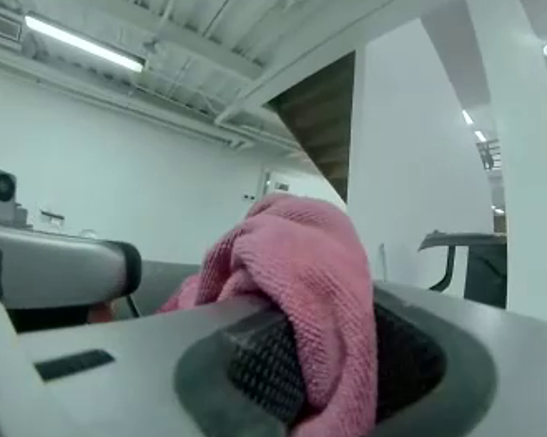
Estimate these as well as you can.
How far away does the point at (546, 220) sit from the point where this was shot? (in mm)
458
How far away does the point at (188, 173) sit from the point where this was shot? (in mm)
3618
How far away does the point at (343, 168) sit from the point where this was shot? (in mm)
2973
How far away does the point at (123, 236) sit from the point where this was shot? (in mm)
3238
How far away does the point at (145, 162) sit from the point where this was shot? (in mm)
3304
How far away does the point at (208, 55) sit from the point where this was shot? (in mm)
2021
